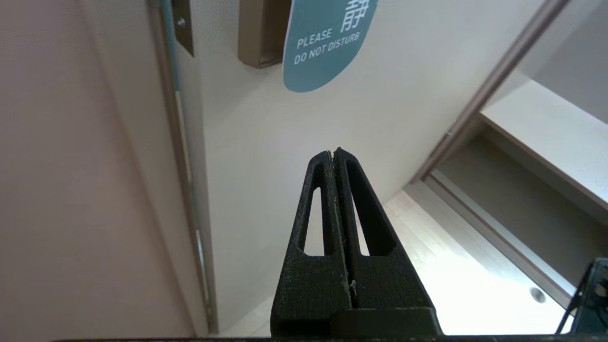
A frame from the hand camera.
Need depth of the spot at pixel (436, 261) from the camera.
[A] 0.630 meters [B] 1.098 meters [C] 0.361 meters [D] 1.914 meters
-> B
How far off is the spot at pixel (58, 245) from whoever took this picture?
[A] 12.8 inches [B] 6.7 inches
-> A
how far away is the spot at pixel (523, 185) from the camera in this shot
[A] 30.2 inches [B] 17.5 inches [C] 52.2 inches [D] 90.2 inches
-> C
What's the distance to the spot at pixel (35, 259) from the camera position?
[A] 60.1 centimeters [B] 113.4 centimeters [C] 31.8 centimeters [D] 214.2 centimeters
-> C
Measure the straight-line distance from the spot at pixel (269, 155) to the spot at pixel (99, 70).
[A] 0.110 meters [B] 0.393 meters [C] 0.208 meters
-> C
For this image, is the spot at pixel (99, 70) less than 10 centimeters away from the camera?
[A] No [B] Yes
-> A
